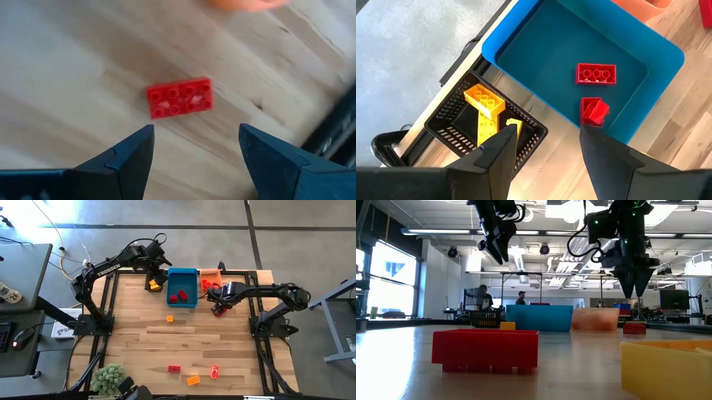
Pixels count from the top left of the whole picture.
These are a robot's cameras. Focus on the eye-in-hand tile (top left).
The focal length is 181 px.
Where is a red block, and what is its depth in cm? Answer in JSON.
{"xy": [179, 97], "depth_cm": 18.0}
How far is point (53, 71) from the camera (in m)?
0.173
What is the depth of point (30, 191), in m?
0.037
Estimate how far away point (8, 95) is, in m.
0.170
